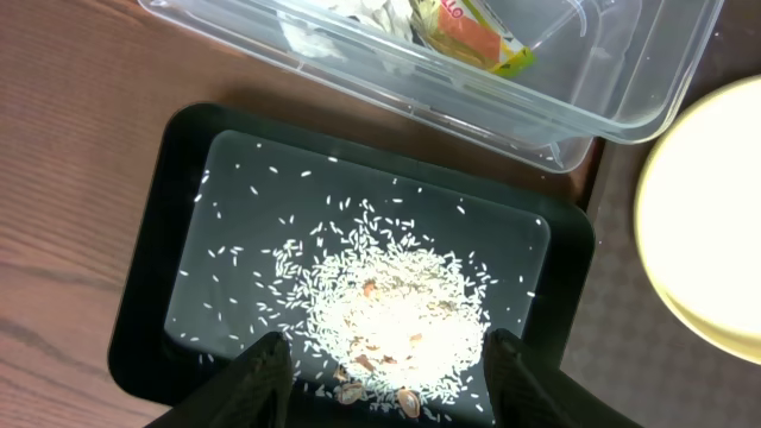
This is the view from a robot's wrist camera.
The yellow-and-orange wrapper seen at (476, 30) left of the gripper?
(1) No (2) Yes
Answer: 1
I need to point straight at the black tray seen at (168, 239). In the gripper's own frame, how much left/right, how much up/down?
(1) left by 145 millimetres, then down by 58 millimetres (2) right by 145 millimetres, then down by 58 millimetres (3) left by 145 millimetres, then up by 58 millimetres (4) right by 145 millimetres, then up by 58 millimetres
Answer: 1
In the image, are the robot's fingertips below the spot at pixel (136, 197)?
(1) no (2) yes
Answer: 2
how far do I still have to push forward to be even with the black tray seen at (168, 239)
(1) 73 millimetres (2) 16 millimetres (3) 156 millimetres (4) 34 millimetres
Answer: 3
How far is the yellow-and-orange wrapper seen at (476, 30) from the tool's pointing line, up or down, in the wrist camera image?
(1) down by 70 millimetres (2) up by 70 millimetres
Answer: 2
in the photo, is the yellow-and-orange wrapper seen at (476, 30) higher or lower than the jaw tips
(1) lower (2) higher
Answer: 2
